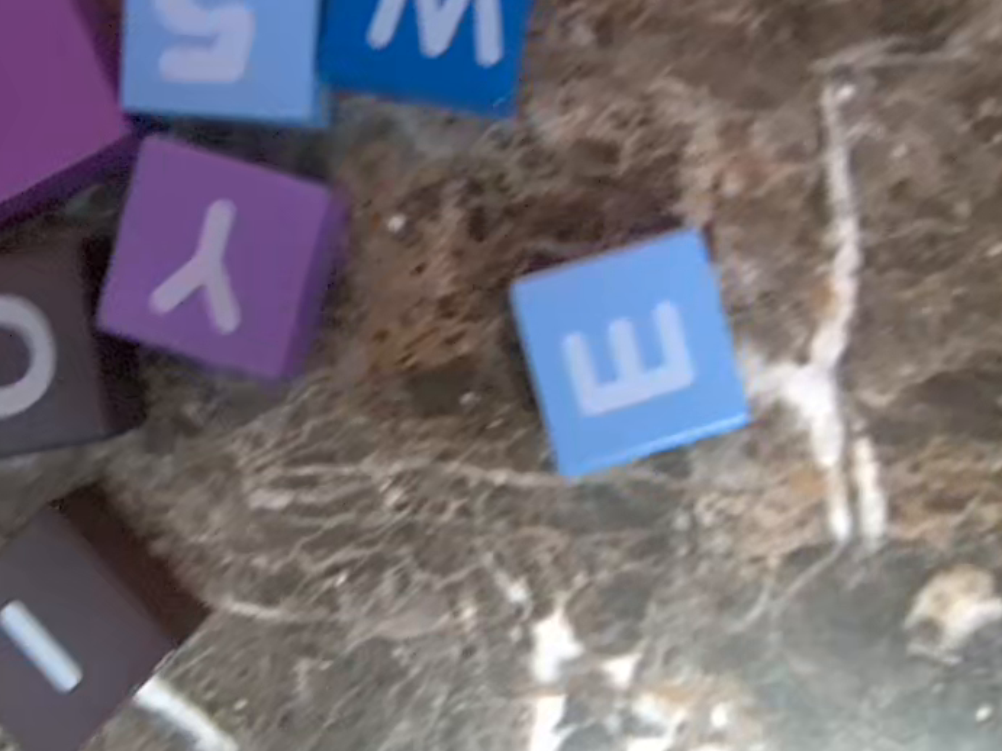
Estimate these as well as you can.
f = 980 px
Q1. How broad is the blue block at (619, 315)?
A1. About 3.0 centimeters, judging by the image.

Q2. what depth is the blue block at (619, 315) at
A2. 14.7 centimeters from the camera.

